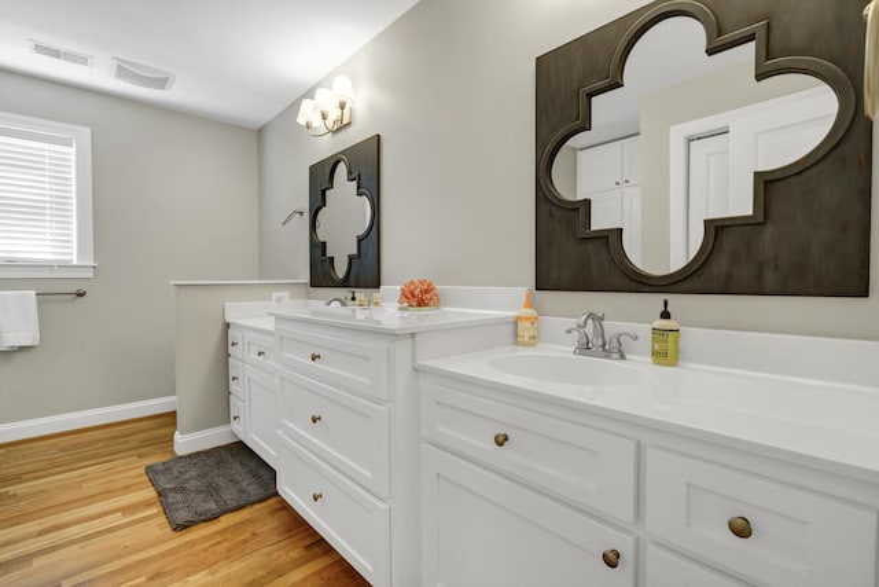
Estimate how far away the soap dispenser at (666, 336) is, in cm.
115.5
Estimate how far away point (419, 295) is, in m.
1.781
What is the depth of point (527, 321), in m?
1.463
